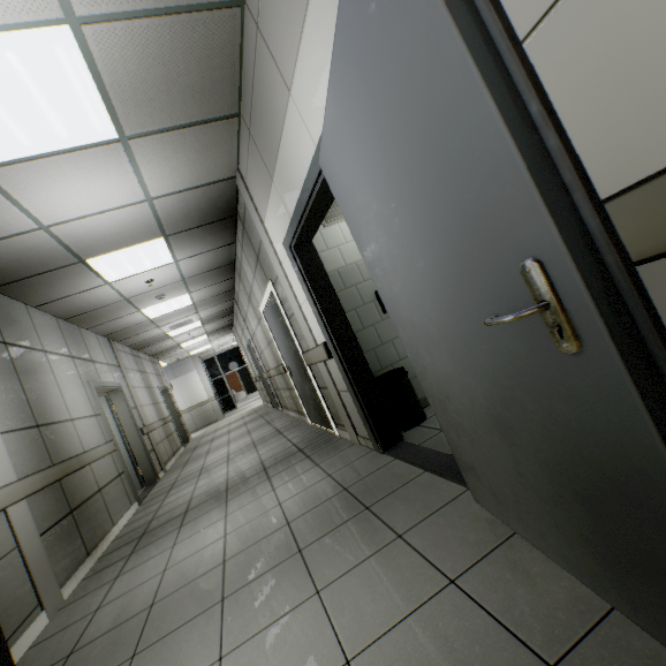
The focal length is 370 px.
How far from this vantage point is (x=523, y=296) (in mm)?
898

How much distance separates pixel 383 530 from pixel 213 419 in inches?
651

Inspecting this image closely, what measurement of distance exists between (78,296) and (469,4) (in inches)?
247

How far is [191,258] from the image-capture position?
5948mm

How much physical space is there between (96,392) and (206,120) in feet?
16.5

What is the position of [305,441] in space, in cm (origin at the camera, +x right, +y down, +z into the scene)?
(-38, 151, 522)

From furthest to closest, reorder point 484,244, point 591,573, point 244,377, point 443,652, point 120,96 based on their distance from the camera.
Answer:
point 244,377, point 120,96, point 443,652, point 591,573, point 484,244

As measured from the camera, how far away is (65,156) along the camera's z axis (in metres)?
2.84

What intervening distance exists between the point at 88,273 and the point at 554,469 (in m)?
5.60

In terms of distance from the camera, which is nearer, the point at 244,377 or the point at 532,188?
the point at 532,188

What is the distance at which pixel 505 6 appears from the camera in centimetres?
93

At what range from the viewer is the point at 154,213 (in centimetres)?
421

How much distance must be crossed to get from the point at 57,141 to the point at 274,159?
1.59m

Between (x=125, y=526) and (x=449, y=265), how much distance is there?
583 centimetres

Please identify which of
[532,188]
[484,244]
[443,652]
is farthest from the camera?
[443,652]

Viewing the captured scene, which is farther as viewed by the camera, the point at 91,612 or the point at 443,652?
the point at 91,612

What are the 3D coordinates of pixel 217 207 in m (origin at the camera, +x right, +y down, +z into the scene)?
(-1.49, -1.61, 4.68)

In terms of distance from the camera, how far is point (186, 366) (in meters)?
17.4

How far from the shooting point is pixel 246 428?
9.95 m

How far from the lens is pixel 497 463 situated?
149cm

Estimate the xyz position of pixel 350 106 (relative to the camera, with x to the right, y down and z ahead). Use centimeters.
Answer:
(7, -84, 134)

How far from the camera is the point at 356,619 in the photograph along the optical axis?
1596 mm

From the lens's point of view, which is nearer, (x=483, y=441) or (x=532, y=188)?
(x=532, y=188)
